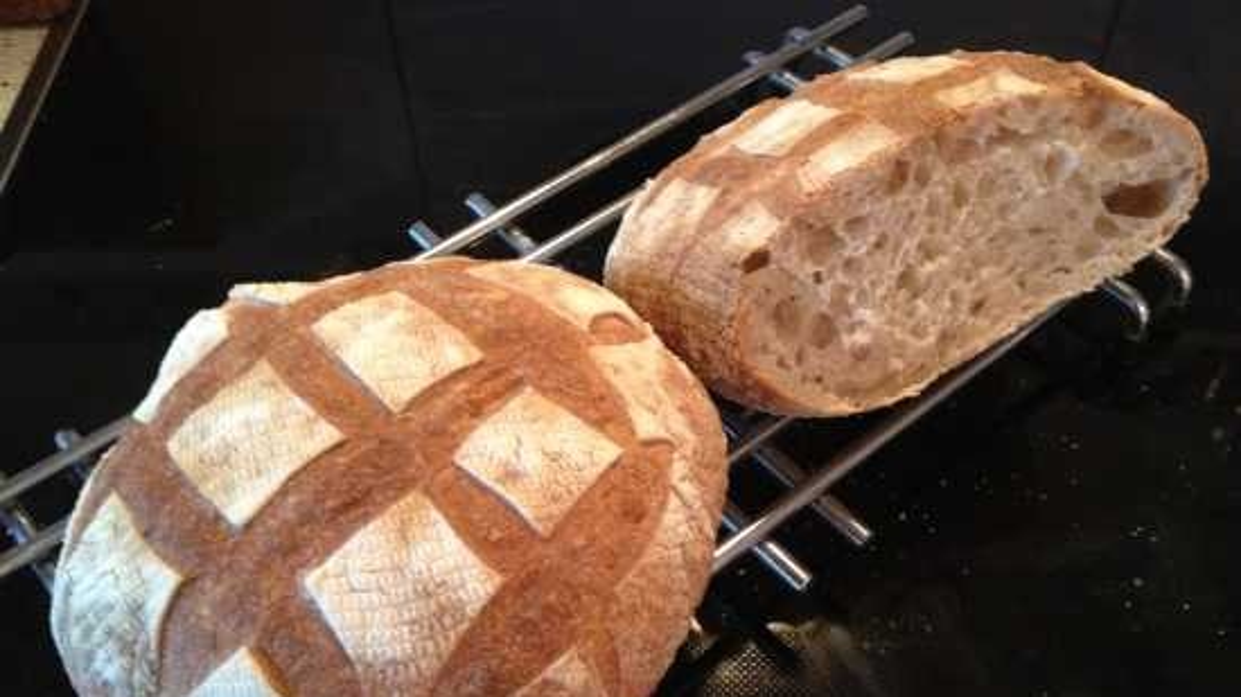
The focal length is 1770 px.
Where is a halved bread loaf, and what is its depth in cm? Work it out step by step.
Location: (901, 224)
Edge pixels: (630, 301), (1194, 134)
Size in the image = sqrt((1194 - 630)**2 + (301 - 134)**2) = 588 px
Actual size ~ 21.5 cm
Depth = focal length * actual size / size in the image = 1770 * 21.5 / 588 = 64.7 cm
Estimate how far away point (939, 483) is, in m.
0.694
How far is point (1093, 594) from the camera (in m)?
0.660
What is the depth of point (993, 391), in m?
0.729
